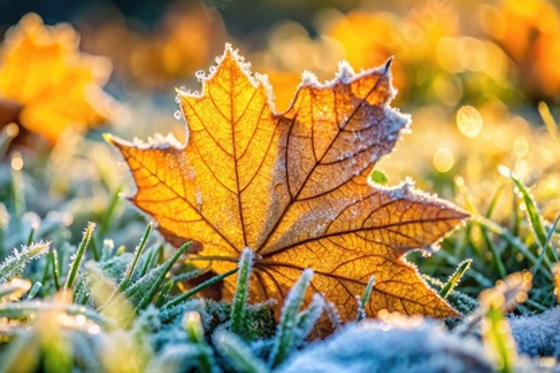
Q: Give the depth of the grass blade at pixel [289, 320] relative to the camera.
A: It's about 23.5 centimetres away.
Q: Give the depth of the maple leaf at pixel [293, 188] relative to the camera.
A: It's about 27.3 centimetres away.
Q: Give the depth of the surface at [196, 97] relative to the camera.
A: It's about 27.1 centimetres away.
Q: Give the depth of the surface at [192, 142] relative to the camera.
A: It's about 27.6 centimetres away.
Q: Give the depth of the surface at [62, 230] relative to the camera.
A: It's about 35.4 centimetres away.
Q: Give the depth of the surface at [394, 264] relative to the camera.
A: It's about 26.4 centimetres away.
